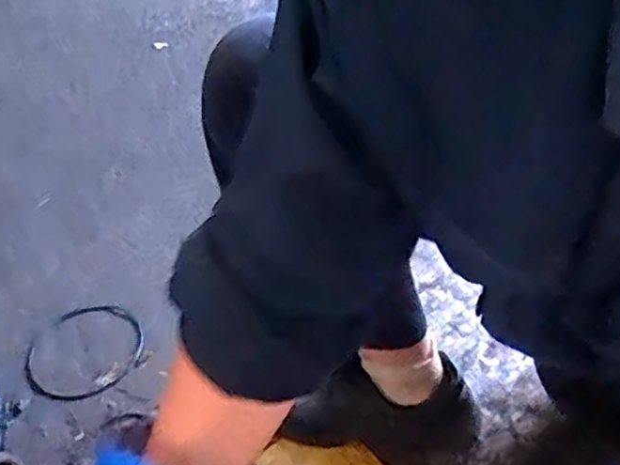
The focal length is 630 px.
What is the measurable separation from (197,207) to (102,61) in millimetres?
437

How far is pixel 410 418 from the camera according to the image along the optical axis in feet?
2.429

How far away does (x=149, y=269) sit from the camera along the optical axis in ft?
3.115

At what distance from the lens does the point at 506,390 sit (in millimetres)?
756

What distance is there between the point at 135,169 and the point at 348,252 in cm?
82.9

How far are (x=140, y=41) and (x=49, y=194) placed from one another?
42.1 cm

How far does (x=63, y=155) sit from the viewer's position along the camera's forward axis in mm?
1105

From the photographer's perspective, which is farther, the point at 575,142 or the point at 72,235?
the point at 72,235

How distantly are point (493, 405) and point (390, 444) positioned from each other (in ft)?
0.432

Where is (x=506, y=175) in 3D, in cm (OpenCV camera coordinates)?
(8.2, -2.4, 26.2)

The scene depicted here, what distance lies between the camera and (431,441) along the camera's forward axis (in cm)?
72.5

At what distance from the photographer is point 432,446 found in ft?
2.366

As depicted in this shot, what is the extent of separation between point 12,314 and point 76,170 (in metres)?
0.302

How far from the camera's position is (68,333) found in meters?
0.867

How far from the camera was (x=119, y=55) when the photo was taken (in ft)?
4.147

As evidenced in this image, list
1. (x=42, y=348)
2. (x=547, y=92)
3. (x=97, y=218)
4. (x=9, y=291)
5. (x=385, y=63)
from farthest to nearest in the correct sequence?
(x=97, y=218) → (x=9, y=291) → (x=42, y=348) → (x=385, y=63) → (x=547, y=92)

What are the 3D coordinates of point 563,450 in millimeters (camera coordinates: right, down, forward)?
(275, 237, 689)

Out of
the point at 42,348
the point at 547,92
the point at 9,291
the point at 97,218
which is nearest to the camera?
the point at 547,92

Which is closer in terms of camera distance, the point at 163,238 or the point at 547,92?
the point at 547,92

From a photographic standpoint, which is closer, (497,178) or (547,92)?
(547,92)

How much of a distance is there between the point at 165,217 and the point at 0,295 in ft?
0.891

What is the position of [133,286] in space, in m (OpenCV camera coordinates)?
(-0.260, 0.081, 0.931)

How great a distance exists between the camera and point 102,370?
2.692ft
